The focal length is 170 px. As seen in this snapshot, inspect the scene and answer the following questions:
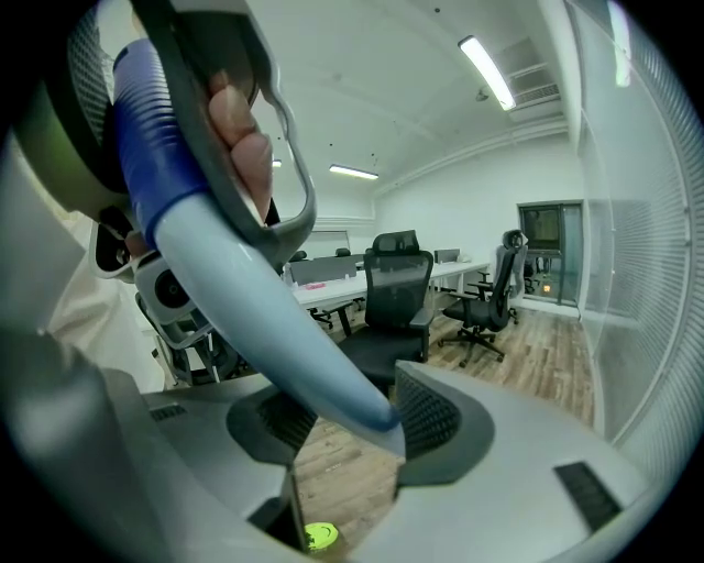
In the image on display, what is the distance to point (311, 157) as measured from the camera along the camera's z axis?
3561 mm

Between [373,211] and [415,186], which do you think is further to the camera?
[373,211]

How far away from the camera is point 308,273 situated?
1829 mm

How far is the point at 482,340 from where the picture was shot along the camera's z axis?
4.872 ft

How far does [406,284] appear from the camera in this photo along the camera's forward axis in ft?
4.041

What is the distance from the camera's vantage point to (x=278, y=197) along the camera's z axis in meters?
3.857

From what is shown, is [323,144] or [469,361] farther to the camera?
[323,144]

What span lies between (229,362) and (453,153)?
472.6 cm

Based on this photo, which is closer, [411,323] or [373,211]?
[411,323]

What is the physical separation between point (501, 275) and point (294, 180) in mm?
4660

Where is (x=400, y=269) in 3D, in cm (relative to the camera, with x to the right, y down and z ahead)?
(36.6, -9.0, 126.4)

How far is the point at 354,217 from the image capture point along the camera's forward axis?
502.3 centimetres

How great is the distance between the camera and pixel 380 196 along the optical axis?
5.047 meters

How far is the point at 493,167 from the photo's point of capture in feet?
7.393

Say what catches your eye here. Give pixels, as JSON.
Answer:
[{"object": "pale blue-grey pole", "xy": [270, 312]}]

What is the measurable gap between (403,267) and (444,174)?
3.447 m

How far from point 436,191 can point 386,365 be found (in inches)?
158.88

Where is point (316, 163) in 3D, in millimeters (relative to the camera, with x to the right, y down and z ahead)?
(-983, -3109, 3797)
